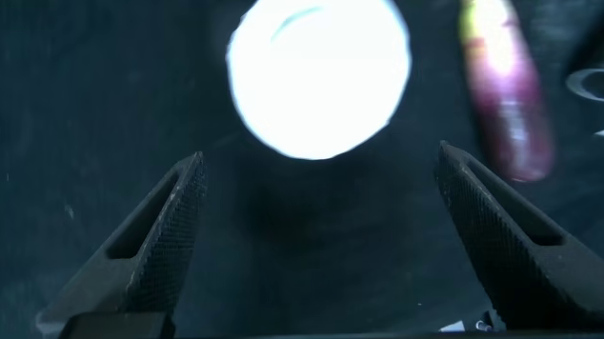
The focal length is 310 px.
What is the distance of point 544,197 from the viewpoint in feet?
1.059

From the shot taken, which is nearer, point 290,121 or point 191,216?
point 191,216

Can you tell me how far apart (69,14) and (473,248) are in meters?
0.219

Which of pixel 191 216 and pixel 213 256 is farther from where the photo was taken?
pixel 213 256

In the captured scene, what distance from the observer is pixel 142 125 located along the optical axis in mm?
191

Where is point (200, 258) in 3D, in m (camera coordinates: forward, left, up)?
(0.237, 0.079, -0.069)

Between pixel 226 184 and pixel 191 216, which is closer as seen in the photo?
pixel 191 216

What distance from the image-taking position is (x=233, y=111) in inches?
8.06

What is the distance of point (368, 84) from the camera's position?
19.3 cm

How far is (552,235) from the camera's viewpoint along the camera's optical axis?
0.260ft

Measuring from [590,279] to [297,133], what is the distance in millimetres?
144

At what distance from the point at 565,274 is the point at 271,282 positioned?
227mm

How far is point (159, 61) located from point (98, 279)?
0.150 meters

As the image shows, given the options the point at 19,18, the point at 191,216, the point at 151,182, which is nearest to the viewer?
the point at 191,216

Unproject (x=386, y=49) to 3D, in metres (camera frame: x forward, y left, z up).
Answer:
(0.185, -0.050, 0.072)

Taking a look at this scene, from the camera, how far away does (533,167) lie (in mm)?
247

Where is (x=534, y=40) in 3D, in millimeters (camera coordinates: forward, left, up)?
(248, -187, 104)

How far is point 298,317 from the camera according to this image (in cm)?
29.1

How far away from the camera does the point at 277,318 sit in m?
0.284

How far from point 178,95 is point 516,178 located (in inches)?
10.56

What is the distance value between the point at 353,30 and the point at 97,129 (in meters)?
0.165

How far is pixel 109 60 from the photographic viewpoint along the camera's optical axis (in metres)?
0.174

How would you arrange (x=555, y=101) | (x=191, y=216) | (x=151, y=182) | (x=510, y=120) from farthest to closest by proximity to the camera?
(x=555, y=101) > (x=510, y=120) > (x=151, y=182) > (x=191, y=216)
